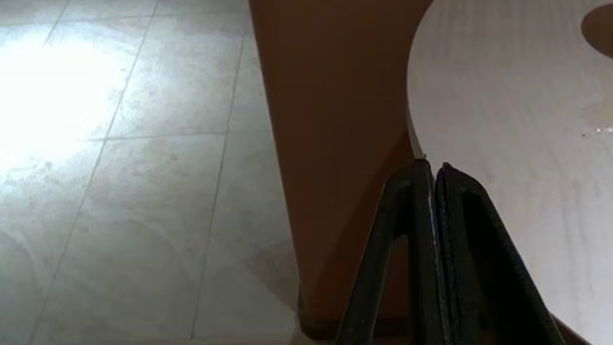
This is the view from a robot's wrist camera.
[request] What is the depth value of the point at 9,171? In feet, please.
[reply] 5.4ft
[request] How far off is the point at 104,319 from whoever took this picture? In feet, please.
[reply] 4.2ft
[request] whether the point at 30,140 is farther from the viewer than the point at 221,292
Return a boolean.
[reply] True
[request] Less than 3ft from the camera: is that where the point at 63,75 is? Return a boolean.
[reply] False
